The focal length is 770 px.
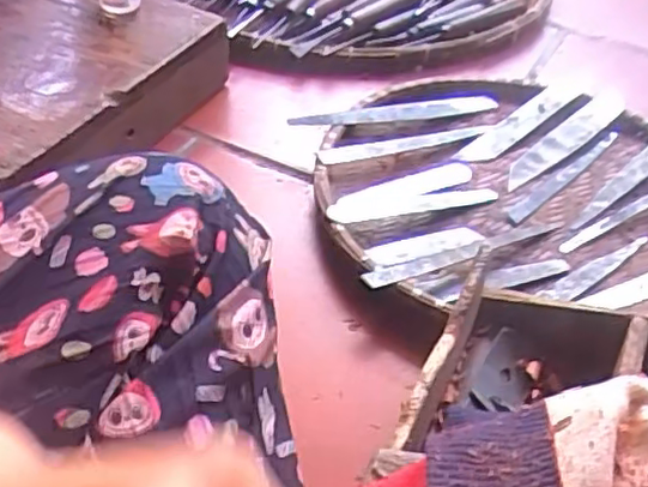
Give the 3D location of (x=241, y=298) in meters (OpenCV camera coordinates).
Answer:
(-0.044, 0.029, 0.409)

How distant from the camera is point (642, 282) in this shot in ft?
1.85

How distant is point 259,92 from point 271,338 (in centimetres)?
36.9

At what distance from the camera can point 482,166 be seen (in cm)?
66.3

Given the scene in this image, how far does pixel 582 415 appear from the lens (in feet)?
0.93

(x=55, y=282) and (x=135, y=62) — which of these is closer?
(x=55, y=282)

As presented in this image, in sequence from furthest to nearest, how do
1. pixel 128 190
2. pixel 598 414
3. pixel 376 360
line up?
pixel 376 360
pixel 128 190
pixel 598 414

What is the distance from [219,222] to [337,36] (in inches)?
16.46

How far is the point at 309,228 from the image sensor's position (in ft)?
2.02

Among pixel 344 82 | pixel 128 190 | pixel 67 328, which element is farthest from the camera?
pixel 344 82

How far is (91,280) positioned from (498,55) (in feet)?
1.87

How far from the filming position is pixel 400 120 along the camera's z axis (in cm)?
69.6

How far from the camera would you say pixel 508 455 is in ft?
0.93

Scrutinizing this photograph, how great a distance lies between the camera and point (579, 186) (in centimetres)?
64.4

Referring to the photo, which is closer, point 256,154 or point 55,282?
point 55,282

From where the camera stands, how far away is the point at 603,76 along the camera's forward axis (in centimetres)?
74.2

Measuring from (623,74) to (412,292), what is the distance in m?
0.37

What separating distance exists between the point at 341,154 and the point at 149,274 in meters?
0.29

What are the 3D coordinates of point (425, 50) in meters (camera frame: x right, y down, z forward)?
(0.104, -0.196, 0.776)

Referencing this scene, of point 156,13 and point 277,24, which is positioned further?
point 277,24

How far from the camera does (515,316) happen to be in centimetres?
45.5

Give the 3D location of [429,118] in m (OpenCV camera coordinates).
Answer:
(0.097, -0.115, 0.700)

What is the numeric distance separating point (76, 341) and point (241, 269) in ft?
0.32
